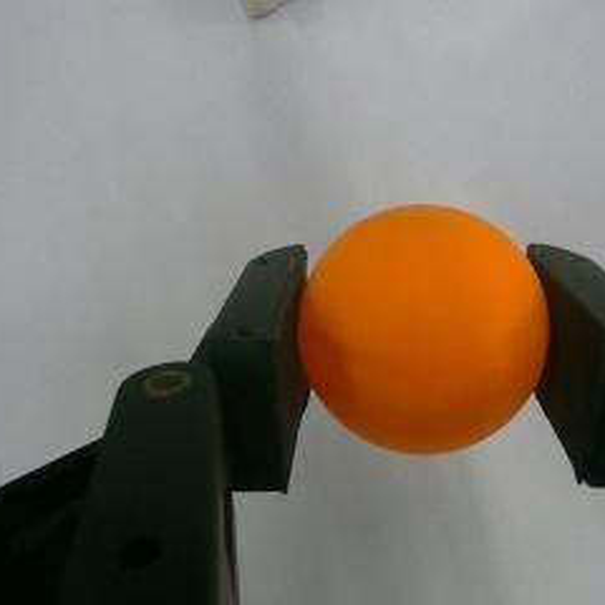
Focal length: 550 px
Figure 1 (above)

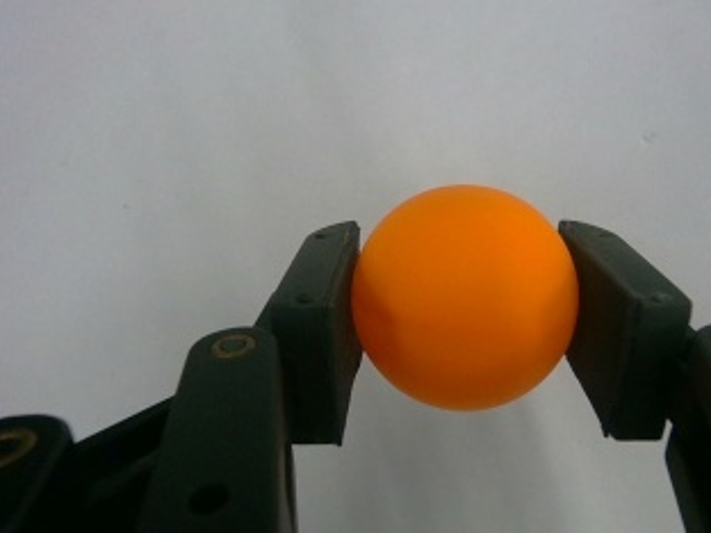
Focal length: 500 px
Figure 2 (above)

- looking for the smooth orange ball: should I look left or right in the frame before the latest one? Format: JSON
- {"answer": "right"}
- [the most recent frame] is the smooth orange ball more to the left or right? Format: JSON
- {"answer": "right"}
